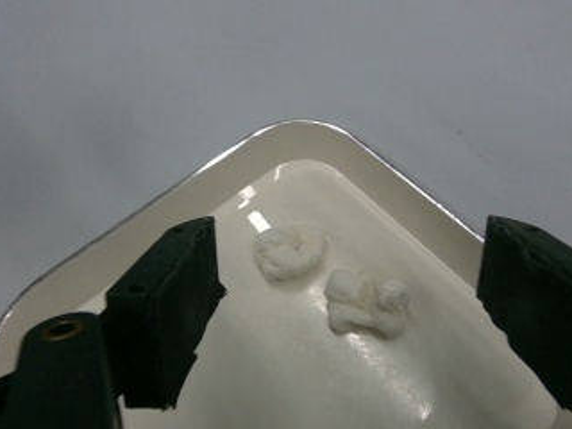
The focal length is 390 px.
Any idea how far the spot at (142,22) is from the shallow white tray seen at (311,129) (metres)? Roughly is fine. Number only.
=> 0.16
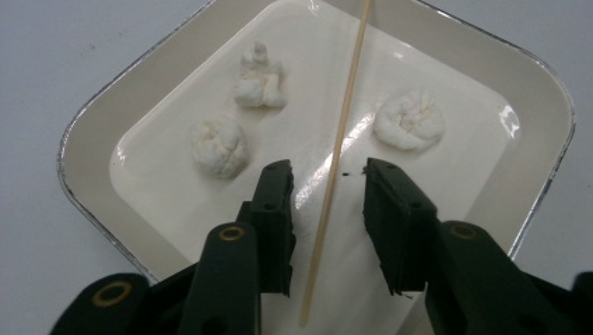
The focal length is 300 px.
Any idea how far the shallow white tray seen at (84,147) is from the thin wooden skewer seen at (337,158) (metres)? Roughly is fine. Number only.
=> 0.10
